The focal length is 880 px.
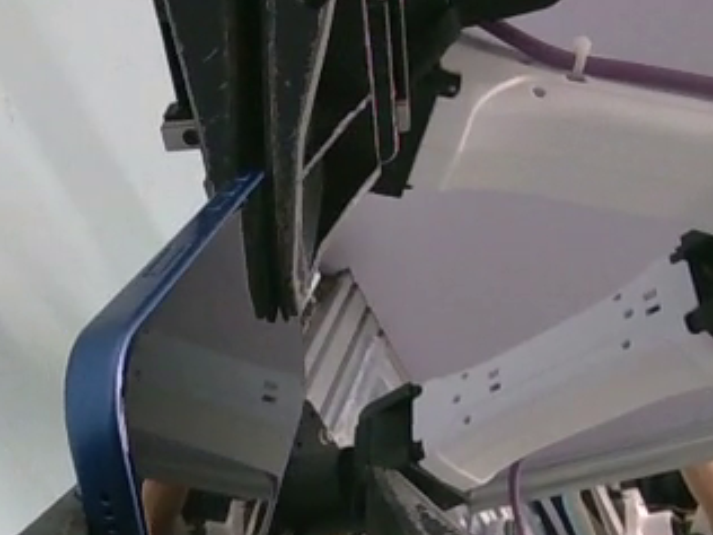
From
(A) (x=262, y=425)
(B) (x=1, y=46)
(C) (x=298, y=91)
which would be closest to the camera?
(A) (x=262, y=425)

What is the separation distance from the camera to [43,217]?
21.23 inches

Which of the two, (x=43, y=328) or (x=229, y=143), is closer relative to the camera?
(x=229, y=143)

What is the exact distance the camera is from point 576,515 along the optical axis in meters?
1.196

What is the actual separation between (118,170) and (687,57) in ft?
1.436

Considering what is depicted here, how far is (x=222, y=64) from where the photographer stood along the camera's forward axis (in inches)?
8.83

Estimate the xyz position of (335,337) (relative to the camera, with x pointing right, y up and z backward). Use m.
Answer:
(-0.022, -0.065, -0.830)

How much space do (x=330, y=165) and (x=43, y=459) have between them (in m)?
0.299

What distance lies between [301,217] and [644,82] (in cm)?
22.8

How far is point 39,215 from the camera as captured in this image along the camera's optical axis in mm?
536

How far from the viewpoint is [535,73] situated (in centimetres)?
38.0

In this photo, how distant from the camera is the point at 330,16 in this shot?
8.84 inches

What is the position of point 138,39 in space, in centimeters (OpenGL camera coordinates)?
(-17.8, 18.4, -71.5)

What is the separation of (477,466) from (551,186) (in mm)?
222

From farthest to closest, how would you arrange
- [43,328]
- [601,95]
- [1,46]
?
[1,46] → [43,328] → [601,95]

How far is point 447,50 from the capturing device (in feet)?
1.224

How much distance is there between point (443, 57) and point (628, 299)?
205mm

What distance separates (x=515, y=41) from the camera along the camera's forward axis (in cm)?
38.5

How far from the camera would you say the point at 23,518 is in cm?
43.9

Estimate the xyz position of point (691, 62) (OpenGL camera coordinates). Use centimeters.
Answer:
(25.1, 15.4, -71.8)

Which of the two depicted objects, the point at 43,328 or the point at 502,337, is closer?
the point at 43,328

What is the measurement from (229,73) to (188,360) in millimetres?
101
